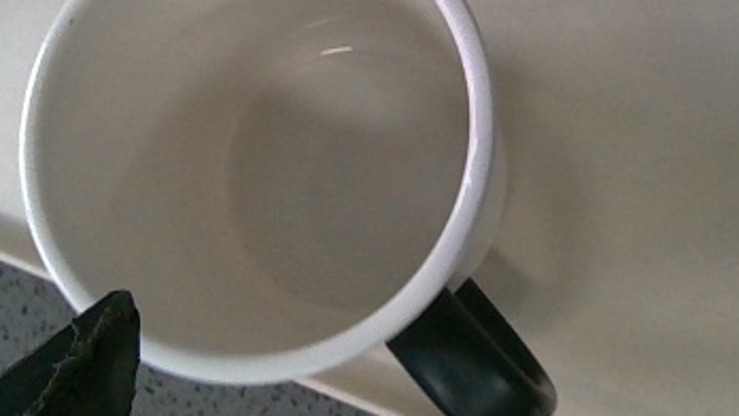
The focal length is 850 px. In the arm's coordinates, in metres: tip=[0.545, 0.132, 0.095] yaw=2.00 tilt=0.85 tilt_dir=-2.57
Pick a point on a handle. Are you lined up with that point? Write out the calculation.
Handle: pixel (459, 349)
Going straight down, the gripper lands at: (514, 352)
Offset right in the image ≈ -0.009 m
Offset up in the image ≈ 0.001 m
Image right, in the arm's axes = (cos(yaw), sin(yaw)) = (cos(2.00), sin(2.00)) = (-0.416, 0.909)
Image up, in the arm's axes = (-sin(yaw), cos(yaw)) = (-0.909, -0.416)
Move = offset right × image right + offset up × image up = -0.009 × (-0.416, 0.909) + 0.001 × (-0.909, -0.416) = (0.003, -0.009) m
New position = tip + move = (0.545, 0.132) + (0.003, -0.009) = (0.548, 0.123) m
Length of the move = √(0.003² + (-0.009)²) = 0.009 m
Lined up (within 0.02 m)? 0.009 < 0.02, so yes
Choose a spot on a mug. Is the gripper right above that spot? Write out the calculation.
Mug: pixel (262, 143)
Going straight down, the gripper lands at: (514, 352)
Offset right in the image ≈ -0.075 m
Offset up in the image ≈ 0.063 m
Image right, in the arm's axes = (cos(yaw), sin(yaw)) = (cos(2.00), sin(2.00)) = (-0.416, 0.909)
Image up, in the arm's axes = (-sin(yaw), cos(yaw)) = (-0.909, -0.416)
Move = offset right × image right + offset up × image up = -0.075 × (-0.416, 0.909) + 0.063 × (-0.909, -0.416) = (-0.026, -0.094) m
New position = tip + move = (0.545, 0.132) + (-0.026, -0.094) = (0.519, 0.038) m
Length of the move = √((-0.026)² + (-0.094)²) = 0.098 m
Lined up (within 0.02 m)? 0.098 ≥ 0.02, so no
